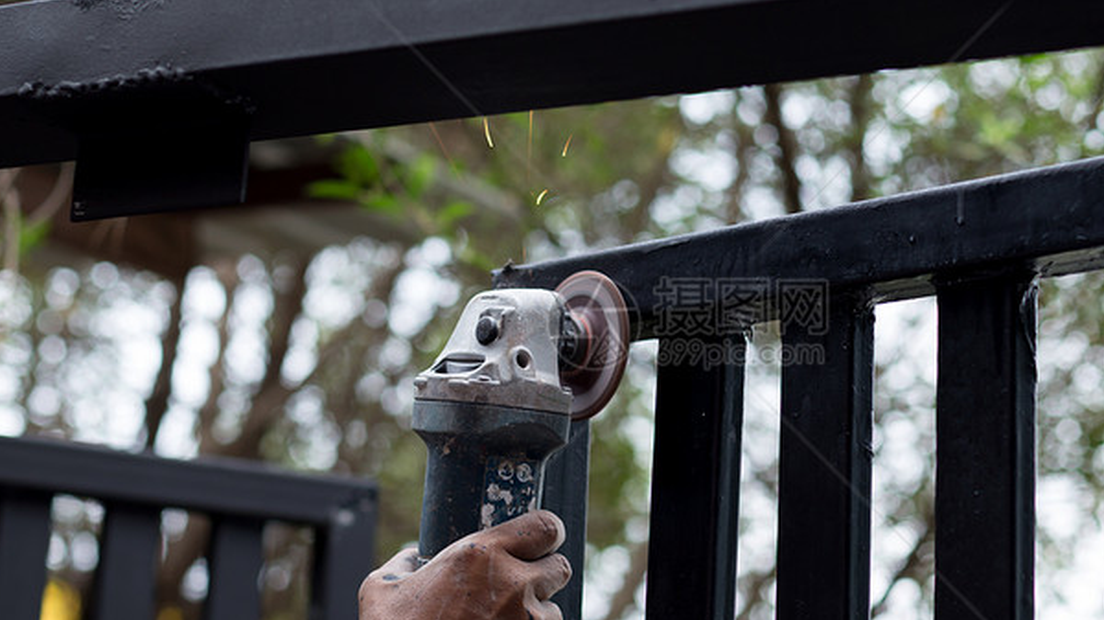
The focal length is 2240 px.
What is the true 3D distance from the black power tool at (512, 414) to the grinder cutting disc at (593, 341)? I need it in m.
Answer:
0.074 metres
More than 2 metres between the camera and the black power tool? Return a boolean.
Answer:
false
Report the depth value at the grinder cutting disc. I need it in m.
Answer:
1.132 metres
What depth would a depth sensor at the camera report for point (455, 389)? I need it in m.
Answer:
1.080 metres
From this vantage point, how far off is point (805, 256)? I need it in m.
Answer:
1.092 metres
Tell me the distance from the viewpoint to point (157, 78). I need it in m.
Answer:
1.002 metres
